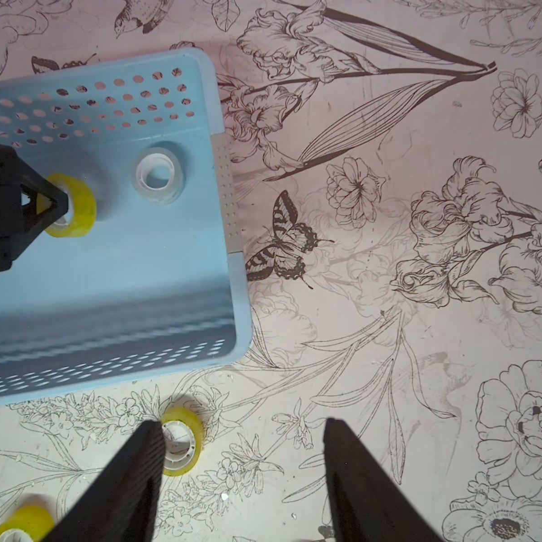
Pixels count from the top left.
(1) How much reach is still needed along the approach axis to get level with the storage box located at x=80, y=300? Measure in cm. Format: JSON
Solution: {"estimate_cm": 17.8}
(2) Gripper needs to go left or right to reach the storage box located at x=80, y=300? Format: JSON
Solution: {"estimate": "left"}
